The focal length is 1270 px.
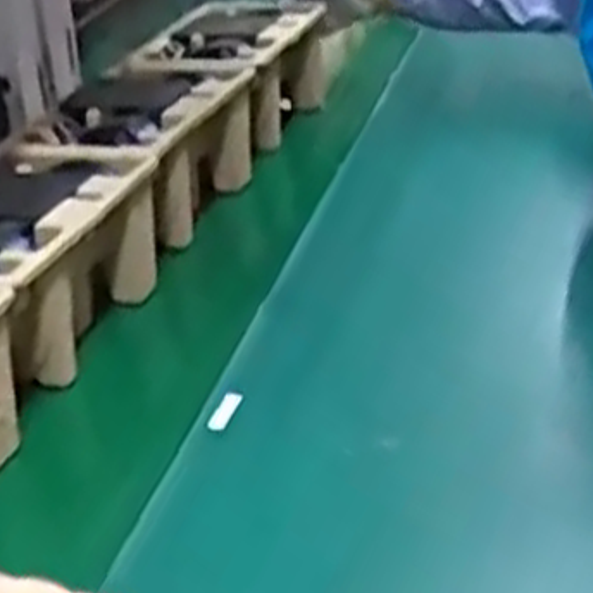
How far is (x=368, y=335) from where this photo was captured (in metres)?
1.040

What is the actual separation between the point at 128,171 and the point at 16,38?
0.321 metres

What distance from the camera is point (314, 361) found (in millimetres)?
1020

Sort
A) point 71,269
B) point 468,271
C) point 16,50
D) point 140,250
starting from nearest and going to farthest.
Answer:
point 71,269
point 140,250
point 468,271
point 16,50

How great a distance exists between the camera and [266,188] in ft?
4.048

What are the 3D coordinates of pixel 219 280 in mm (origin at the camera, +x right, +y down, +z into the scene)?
(-69, -15, 1147)

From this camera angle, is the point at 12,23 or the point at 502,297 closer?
the point at 502,297

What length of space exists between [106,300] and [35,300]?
0.490 feet

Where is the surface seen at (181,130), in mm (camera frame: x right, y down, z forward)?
(-92, -133, 1004)

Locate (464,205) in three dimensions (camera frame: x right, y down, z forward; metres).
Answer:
(0.152, -0.082, 1.146)

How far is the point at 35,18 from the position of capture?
1284 millimetres

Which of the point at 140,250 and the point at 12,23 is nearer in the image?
the point at 140,250

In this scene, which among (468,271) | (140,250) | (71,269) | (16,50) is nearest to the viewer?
(71,269)

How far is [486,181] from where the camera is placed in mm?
1176

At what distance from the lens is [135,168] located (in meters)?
0.956

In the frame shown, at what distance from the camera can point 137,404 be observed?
1.001 metres

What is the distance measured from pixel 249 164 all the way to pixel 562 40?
0.337 m

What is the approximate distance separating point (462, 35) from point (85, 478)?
2.090 ft

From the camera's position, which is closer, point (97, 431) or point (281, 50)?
point (97, 431)

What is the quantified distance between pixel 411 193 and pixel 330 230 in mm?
117

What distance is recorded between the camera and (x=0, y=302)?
76.3 cm

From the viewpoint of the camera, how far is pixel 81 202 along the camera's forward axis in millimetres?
880

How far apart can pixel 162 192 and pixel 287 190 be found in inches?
10.87
